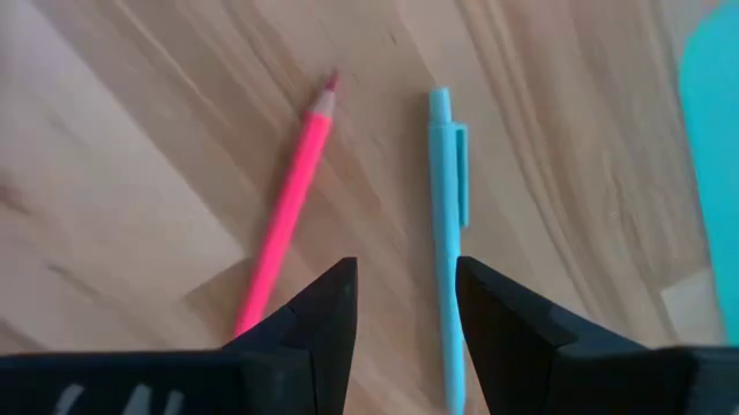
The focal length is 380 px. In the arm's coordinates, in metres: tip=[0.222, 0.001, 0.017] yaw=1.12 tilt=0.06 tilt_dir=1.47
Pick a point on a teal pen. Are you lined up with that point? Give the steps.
Teal pen: pixel (448, 231)
Spot straight below the gripper: (399, 229)
Error right in the picture ≈ 0.017 m
Error up in the picture ≈ 0.001 m
Picture right, in the arm's axes = (cos(yaw), sin(yaw)) = (cos(1.12), sin(1.12)) = (0.436, 0.900)
Picture up, in the arm's axes = (-sin(yaw), cos(yaw)) = (-0.900, 0.436)
Move = error right · picture right + error up · picture up = 0.017 · (0.436, 0.900) + 0.001 · (-0.900, 0.436) = (0.007, 0.016) m
Goal = tip + move = (0.222, 0.001) + (0.007, 0.016) = (0.229, 0.017) m
Distance to move = √(0.007² + 0.016²) = 0.017 m
Lined up (within 0.02 m)? 0.017 < 0.02, so yes
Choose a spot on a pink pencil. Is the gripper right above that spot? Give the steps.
Pink pencil: pixel (284, 208)
Spot straight below the gripper: (399, 229)
Error right in the picture ≈ -0.041 m
Error up in the picture ≈ 0.011 m
Picture right, in the arm's axes = (cos(yaw), sin(yaw)) = (cos(1.12), sin(1.12)) = (0.436, 0.900)
Picture up, in the arm's axes = (-sin(yaw), cos(yaw)) = (-0.900, 0.436)
Move = error right · picture right + error up · picture up = -0.041 · (0.436, 0.900) + 0.011 · (-0.900, 0.436) = (-0.028, -0.032) m
Goal = tip + move = (0.222, 0.001) + (-0.028, -0.032) = (0.194, -0.031) m
Distance to move = √((-0.028)² + (-0.032)²) = 0.043 m
Lined up (within 0.02 m)? 0.043 ≥ 0.02, so no
